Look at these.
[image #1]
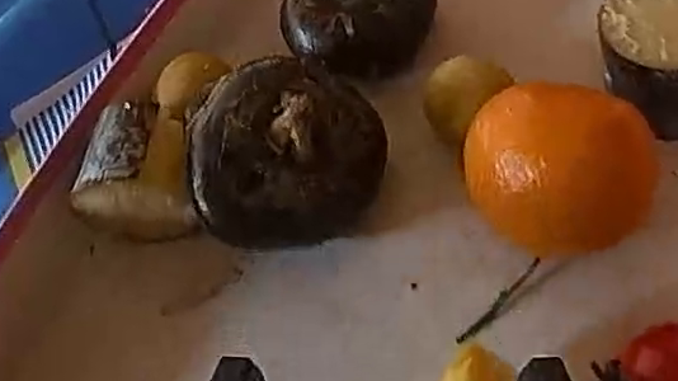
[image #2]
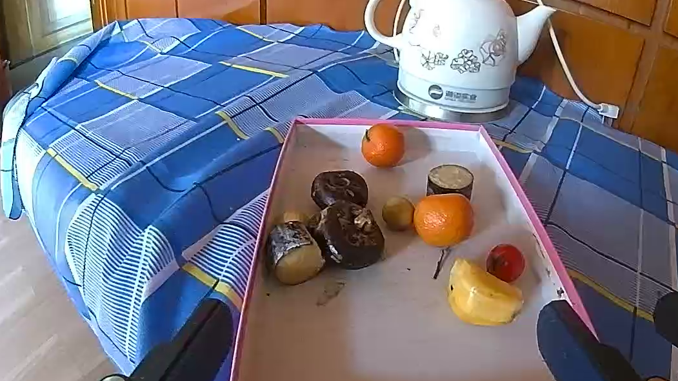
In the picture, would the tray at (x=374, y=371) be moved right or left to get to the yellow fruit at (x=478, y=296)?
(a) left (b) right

(b) right

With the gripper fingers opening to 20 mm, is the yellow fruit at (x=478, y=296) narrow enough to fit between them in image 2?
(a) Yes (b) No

(b) No

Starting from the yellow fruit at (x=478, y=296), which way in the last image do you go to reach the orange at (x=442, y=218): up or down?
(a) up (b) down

(a) up

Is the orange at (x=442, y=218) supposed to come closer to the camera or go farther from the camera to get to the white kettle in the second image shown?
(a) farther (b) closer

(a) farther

